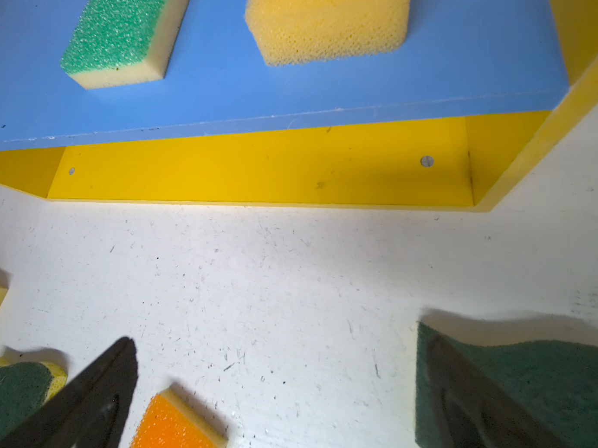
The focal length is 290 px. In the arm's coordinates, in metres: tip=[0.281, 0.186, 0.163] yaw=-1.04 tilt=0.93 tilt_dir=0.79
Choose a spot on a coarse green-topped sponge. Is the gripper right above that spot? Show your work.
Coarse green-topped sponge: pixel (133, 0)
Going straight down, the gripper lands at: (343, 334)
Error right in the picture ≈ -0.090 m
Error up in the picture ≈ 0.182 m
Picture right, in the arm's axes = (cos(yaw), sin(yaw)) = (cos(-1.04), sin(-1.04)) = (0.506, -0.862)
Picture up, in the arm's axes = (-sin(yaw), cos(yaw)) = (0.862, 0.506)
Move = error right × picture right + error up × picture up = -0.090 × (0.506, -0.862) + 0.182 × (0.862, 0.506) = (0.111, 0.170) m
Goal = tip + move = (0.281, 0.186) + (0.111, 0.170) = (0.392, 0.356) m
Length of the move = √(0.111² + 0.170²) = 0.203 m
Lined up (within 0.02 m)? 0.203 ≥ 0.02, so no
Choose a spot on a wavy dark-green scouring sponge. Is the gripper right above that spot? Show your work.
Wavy dark-green scouring sponge: pixel (568, 383)
Going straight down, the gripper lands at: (343, 334)
Error right in the picture ≈ 0.126 m
Error up in the picture ≈ -0.023 m
Picture right, in the arm's axes = (cos(yaw), sin(yaw)) = (cos(-1.04), sin(-1.04)) = (0.506, -0.862)
Picture up, in the arm's axes = (-sin(yaw), cos(yaw)) = (0.862, 0.506)
Move = error right × picture right + error up × picture up = 0.126 × (0.506, -0.862) + (-0.023) × (0.862, 0.506) = (0.044, -0.120) m
Goal = tip + move = (0.281, 0.186) + (0.044, -0.120) = (0.325, 0.066) m
Length of the move = √(0.044² + (-0.120)²) = 0.128 m
Lined up (within 0.02 m)? 0.128 ≥ 0.02, so no
